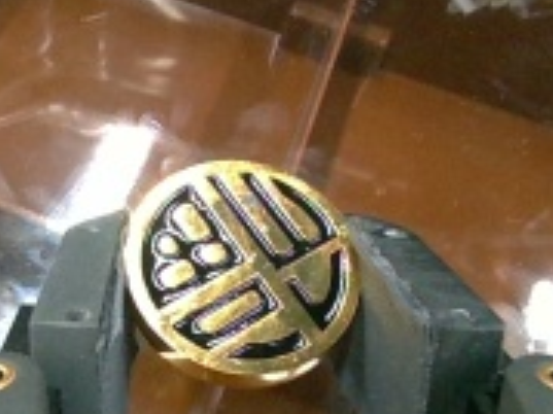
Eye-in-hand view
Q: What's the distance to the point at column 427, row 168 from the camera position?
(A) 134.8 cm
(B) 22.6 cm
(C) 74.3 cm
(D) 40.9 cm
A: (B) 22.6 cm
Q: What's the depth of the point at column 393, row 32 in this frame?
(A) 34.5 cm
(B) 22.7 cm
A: (B) 22.7 cm
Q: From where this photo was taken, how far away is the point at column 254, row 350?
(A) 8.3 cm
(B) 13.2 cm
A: (A) 8.3 cm
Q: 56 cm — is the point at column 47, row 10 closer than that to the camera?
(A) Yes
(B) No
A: (A) Yes
